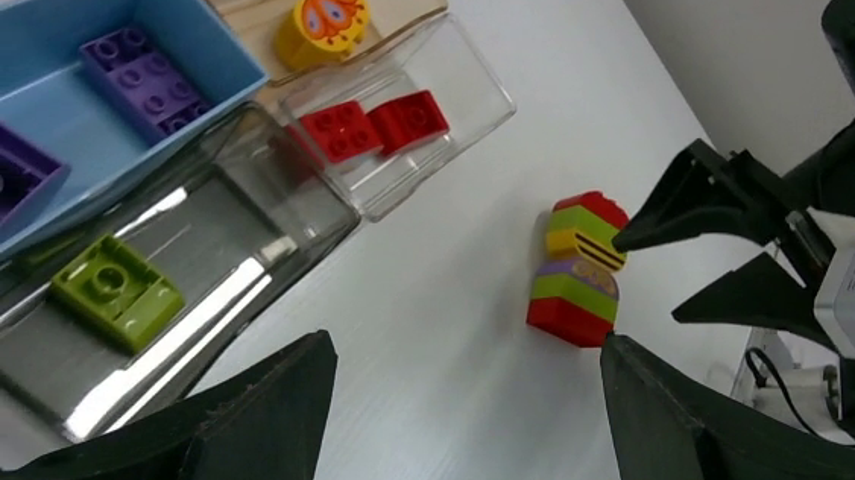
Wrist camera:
**What is the distance that the fingertips are from the blue bin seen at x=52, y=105? Answer in centimetres. Leave out the unit.**
26.7

